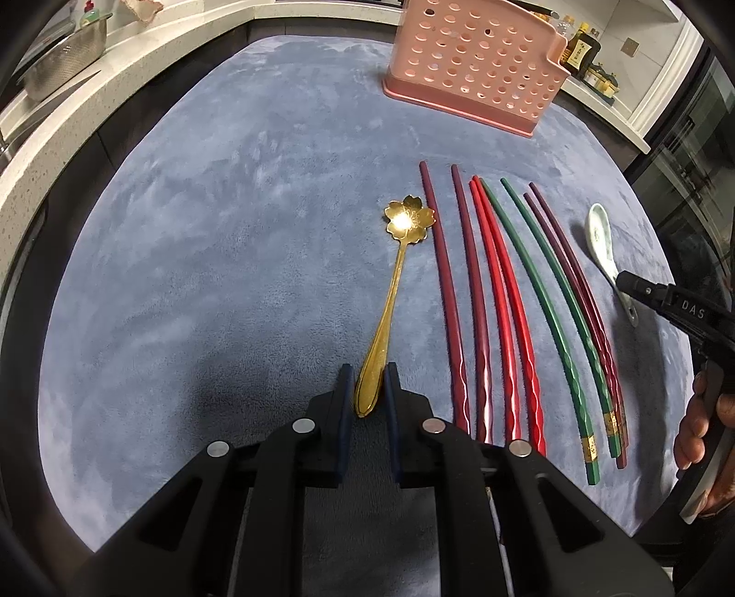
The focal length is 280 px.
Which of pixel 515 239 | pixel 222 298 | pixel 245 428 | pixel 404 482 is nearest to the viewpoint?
pixel 404 482

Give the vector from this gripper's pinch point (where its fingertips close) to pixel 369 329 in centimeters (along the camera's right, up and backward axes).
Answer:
(0.1, 2.0, -0.4)

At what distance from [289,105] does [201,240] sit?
0.155 metres

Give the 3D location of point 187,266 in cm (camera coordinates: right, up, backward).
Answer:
(-9.9, 1.8, -13.1)

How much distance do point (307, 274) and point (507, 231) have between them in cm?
13.9

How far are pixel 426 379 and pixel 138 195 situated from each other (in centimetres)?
22.4

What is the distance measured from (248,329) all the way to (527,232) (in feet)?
0.641

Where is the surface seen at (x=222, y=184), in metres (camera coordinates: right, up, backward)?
(-0.095, 0.074, -0.156)

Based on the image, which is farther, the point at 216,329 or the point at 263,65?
the point at 263,65

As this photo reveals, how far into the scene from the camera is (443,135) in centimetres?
21.5

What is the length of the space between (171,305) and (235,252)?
4.6 cm

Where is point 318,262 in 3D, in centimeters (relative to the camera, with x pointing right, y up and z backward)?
(-2.6, 1.8, -14.4)

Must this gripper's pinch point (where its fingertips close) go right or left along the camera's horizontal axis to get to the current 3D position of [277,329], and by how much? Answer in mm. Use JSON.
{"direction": "left", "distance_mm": 42}

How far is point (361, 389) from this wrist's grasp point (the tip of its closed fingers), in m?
0.012

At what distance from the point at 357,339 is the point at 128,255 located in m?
0.150

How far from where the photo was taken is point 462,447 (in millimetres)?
66

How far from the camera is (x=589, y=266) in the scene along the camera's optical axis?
0.612 ft

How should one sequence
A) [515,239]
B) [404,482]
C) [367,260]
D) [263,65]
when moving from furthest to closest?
[263,65]
[515,239]
[367,260]
[404,482]

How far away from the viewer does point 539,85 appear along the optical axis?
191 millimetres

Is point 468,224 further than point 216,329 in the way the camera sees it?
Yes

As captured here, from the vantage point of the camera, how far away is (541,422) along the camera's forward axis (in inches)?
4.82

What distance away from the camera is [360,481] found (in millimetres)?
106

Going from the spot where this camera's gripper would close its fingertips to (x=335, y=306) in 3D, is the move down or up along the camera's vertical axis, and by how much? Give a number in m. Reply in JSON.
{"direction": "up", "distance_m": 0.031}

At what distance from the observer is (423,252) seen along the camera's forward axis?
157 mm

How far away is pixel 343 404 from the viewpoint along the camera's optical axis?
9.0 centimetres

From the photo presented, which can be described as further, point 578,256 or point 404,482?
point 578,256

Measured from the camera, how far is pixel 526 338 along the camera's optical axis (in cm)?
14.2
